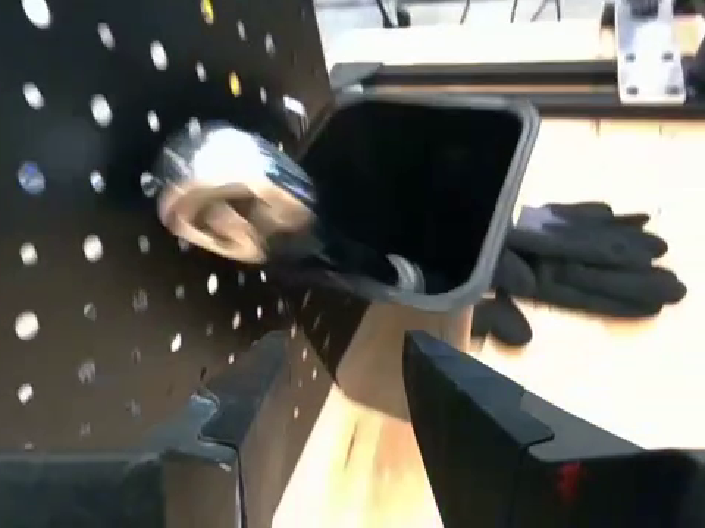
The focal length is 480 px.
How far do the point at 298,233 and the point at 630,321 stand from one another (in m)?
0.277

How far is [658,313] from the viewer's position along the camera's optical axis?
13.31 inches

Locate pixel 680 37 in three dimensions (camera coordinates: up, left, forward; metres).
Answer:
(0.220, -0.316, 0.489)

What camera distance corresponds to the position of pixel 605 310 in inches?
13.37

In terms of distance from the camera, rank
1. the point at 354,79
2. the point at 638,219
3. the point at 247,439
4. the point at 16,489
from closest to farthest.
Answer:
the point at 16,489 < the point at 247,439 < the point at 638,219 < the point at 354,79

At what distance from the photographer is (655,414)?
0.302 m

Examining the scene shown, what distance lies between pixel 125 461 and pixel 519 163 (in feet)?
0.521

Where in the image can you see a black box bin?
(434, 175)

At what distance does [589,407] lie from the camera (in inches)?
12.20

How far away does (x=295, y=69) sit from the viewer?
19.8 centimetres

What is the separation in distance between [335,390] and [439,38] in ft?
1.539

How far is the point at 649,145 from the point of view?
440mm

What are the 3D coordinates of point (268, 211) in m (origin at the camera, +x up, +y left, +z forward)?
(0.017, 0.028, 0.157)

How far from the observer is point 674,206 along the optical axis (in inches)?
15.61

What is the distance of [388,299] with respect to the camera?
160mm

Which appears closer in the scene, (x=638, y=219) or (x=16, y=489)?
(x=16, y=489)

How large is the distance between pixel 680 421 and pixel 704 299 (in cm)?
9.4

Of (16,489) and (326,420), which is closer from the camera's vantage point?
(16,489)
